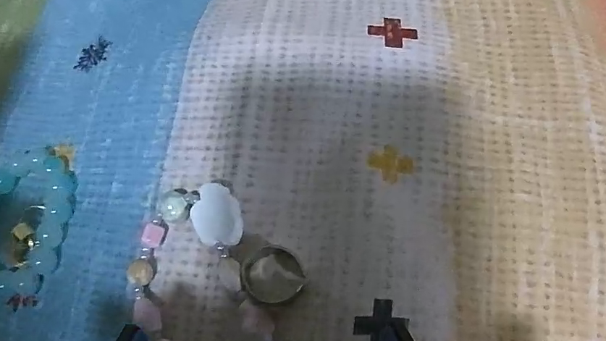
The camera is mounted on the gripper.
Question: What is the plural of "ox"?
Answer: Oxen

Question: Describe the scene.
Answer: Some beaded jewellery and a round, ring-like item lie on a textured cloth. The cloth has wide bands of colour, including blue, whitish and pale yellow, with small cross shapes printed on it. A shadow falls across the middle.

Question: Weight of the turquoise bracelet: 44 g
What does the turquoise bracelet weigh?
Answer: 44 g

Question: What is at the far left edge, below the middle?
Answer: A turquoise beaded bracelet

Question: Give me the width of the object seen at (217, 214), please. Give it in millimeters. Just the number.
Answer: 18

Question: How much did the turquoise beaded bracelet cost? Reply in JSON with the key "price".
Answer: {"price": "can't tell from the photo"}

